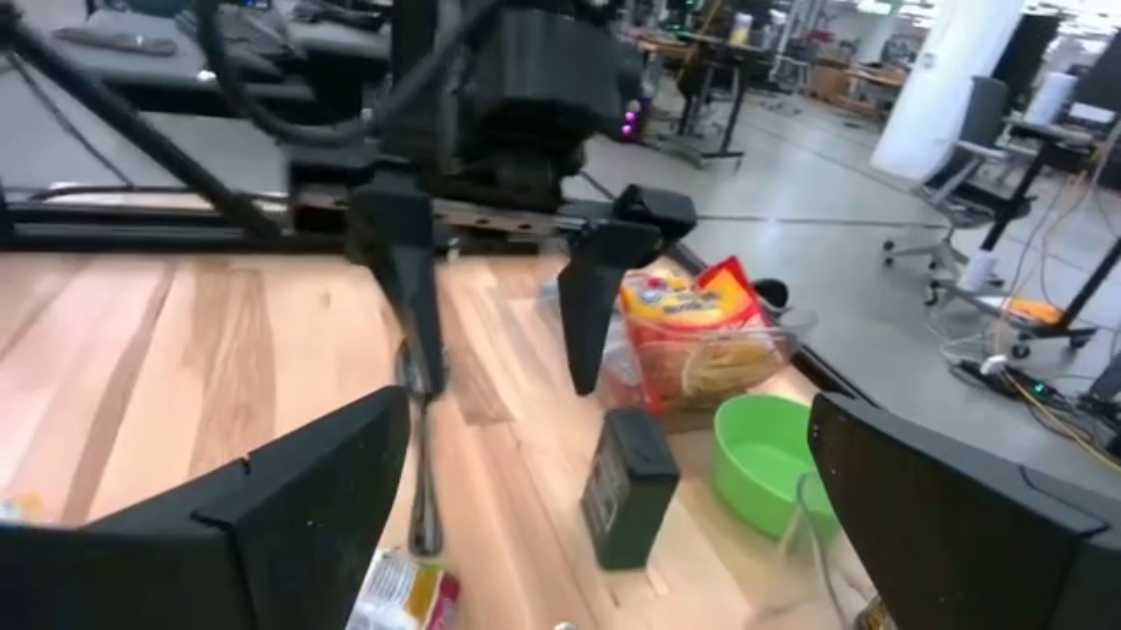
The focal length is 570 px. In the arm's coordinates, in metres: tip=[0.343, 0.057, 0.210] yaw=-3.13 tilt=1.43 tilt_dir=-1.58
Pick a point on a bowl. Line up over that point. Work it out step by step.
Bowl: pixel (761, 457)
Going straight down, the gripper lands: below the picture
Gap right in the picture ≈ 0.184 m
Gap up in the picture ≈ 0.256 m
Picture right, in the arm's axes = (cos(yaw), sin(yaw)) = (cos(-3.13), sin(-3.13)) = (-1.000, -0.012)
Picture up, in the arm's axes = (-sin(yaw), cos(yaw)) = (0.012, -1.000)
Move = gap right · picture right + gap up · picture up = 0.184 · (-1.000, -0.012) + 0.256 · (0.012, -1.000) = (-0.181, -0.258) m
New position = tip + move = (0.343, 0.057) + (-0.181, -0.258) = (0.162, -0.201) m
Distance to move = √((-0.181)² + (-0.258)²) = 0.315 m
Lined up to begin with (within 0.02 m)? 0.315 ≥ 0.02, so no
